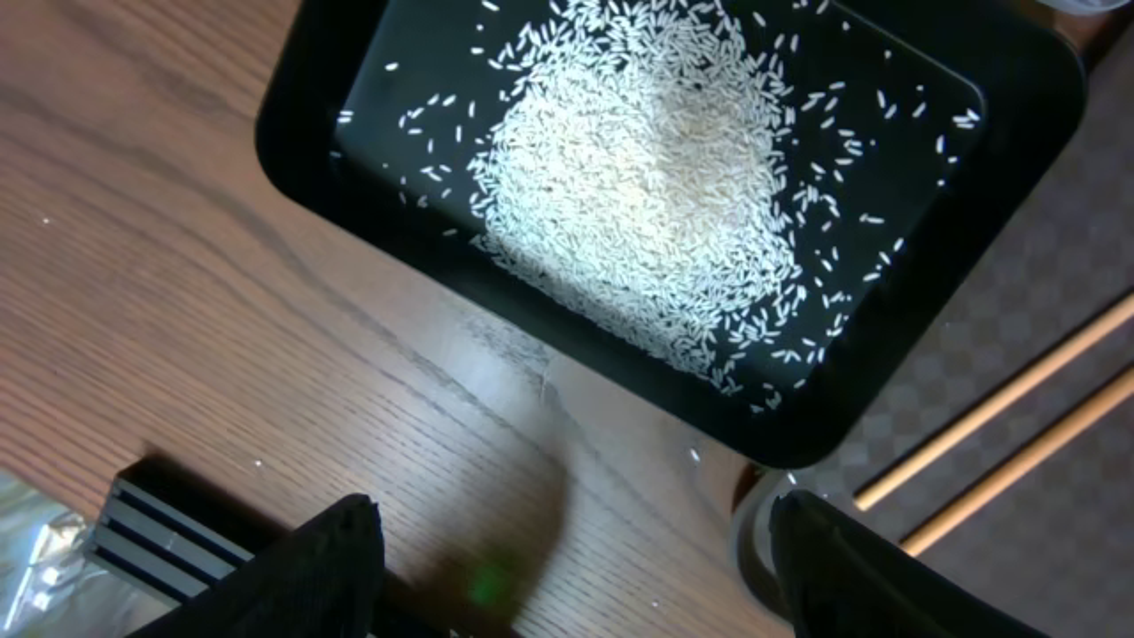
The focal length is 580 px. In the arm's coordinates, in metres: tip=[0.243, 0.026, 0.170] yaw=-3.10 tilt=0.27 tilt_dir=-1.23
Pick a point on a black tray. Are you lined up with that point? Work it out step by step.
Black tray: pixel (994, 68)
Going straight down, the gripper lands at: (599, 315)
Offset right in the picture: about 0.152 m
Offset up in the picture: about 0.106 m
Picture right, in the arm's axes = (cos(yaw), sin(yaw)) = (cos(-3.10), sin(-3.10)) = (-0.999, -0.042)
Picture up, in the arm's axes = (-sin(yaw), cos(yaw)) = (0.042, -0.999)
Move = offset right * picture right + offset up * picture up = 0.152 * (-0.999, -0.042) + 0.106 * (0.042, -0.999) = (-0.147, -0.112) m
Target = tip + move = (0.243, 0.026) + (-0.147, -0.112) = (0.096, -0.086) m
Length of the move = sqrt((-0.147)^2 + (-0.112)^2) = 0.185 m
Lined up (within 0.02 m)? 0.185 >= 0.02, so no
